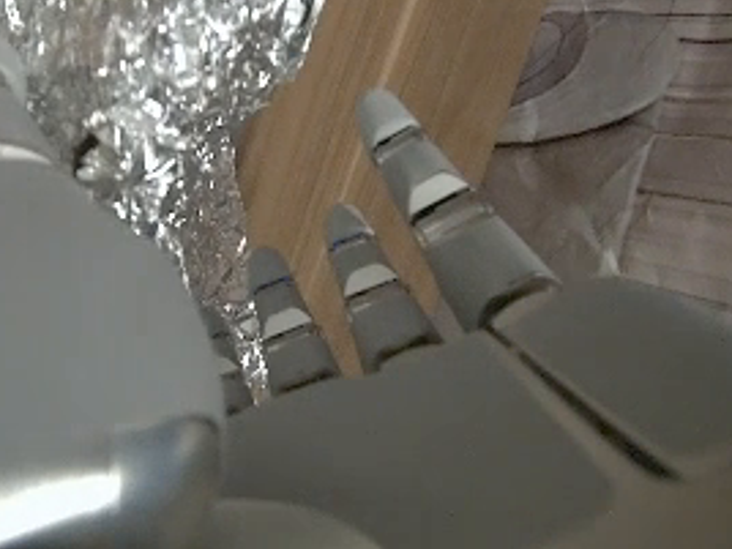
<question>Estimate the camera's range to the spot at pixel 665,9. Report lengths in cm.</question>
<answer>Somewhere near 44.4 cm.</answer>
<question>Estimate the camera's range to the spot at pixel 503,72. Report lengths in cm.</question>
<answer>Roughly 46.1 cm from the viewpoint.</answer>
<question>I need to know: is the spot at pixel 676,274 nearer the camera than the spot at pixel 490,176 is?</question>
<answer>Yes.</answer>
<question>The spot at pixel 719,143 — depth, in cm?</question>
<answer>I'd estimate 40.3 cm.</answer>
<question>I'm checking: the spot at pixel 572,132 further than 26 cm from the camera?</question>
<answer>Yes.</answer>
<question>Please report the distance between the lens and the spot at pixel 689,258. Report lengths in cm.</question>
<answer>Roughly 39.5 cm from the viewpoint.</answer>
